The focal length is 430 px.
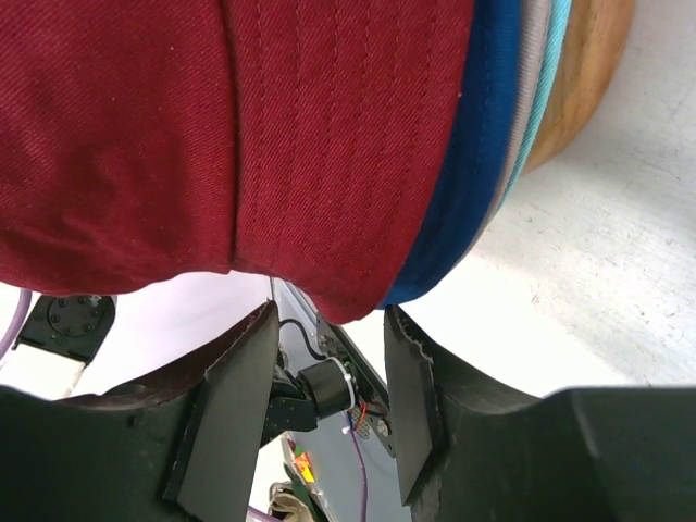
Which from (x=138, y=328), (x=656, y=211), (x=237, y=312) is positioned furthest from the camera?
(x=237, y=312)

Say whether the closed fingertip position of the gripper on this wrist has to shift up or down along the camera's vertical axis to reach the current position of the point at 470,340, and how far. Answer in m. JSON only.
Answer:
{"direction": "down", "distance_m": 0.035}

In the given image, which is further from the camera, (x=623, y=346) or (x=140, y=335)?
(x=140, y=335)

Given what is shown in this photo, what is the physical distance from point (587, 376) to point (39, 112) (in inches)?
9.59

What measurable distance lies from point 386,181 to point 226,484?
0.075 m

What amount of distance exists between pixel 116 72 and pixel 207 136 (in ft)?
0.065

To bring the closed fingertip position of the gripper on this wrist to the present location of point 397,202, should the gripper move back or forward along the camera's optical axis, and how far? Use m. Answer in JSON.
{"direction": "back", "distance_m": 0.044}

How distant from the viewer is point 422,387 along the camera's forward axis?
0.079 m

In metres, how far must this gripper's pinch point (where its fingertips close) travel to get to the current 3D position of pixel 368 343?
0.324

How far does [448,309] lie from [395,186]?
0.224 m

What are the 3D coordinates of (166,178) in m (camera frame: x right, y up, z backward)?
(-0.041, 0.020, -0.097)

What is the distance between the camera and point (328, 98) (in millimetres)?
90

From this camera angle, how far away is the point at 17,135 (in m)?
0.079

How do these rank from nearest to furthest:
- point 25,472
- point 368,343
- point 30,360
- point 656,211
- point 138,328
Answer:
point 25,472 → point 656,211 → point 30,360 → point 368,343 → point 138,328

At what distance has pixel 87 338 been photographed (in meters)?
0.355

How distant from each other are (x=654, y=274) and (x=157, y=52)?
19.4cm

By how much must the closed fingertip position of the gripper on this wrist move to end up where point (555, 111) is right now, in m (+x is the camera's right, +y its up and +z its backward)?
(0.089, 0.079, -0.020)

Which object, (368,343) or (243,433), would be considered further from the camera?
(368,343)

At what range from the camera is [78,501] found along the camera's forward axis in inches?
1.79

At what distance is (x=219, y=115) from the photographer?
8.9 cm

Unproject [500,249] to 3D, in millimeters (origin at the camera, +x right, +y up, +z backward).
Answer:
(90, 11, -250)

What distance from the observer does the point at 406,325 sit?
121 mm

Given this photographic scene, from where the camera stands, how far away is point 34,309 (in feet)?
1.095

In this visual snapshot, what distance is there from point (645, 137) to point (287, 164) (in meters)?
0.149

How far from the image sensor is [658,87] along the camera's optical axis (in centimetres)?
15.6

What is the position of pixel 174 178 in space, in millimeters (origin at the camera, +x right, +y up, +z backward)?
(-40, 20, -97)

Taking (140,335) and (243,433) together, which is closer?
(243,433)
